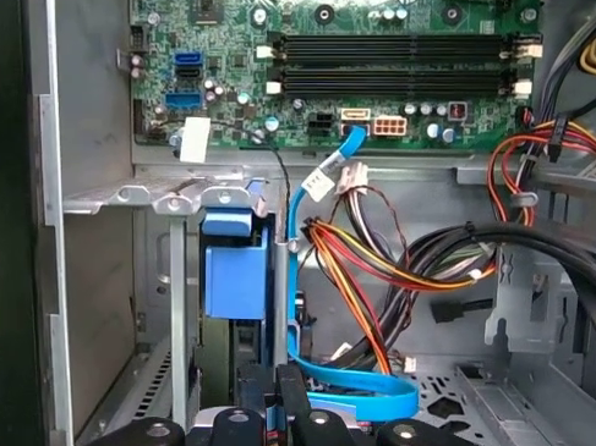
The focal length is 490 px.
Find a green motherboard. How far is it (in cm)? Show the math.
Pixel: (291, 21)
Edges: (132, 18), (537, 27)
Size in pixels = √((537 − 132)² + (27 − 18)²) = 405 px
Real size ≈ 24.4 cm
Distance = focal length × real size / size in pixels = 490 × 24.4 / 405 = 29.5 cm
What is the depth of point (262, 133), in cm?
30.4
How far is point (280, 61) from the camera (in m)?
0.295
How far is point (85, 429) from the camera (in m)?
0.231
